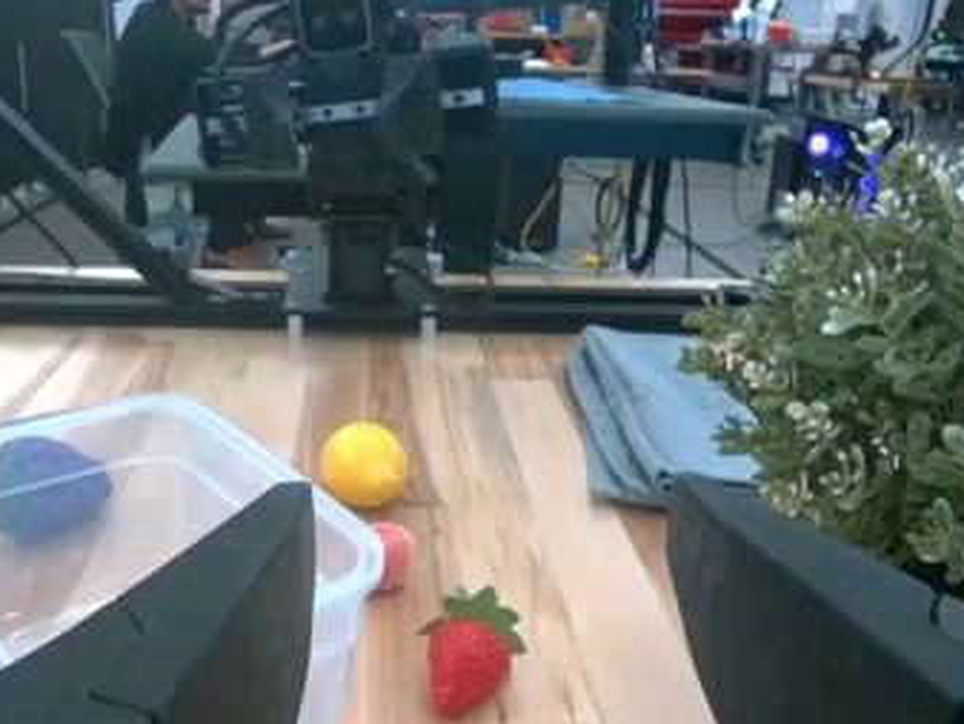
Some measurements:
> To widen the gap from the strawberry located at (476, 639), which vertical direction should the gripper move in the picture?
up
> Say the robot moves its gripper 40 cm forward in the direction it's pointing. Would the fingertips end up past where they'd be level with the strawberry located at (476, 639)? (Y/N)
Y
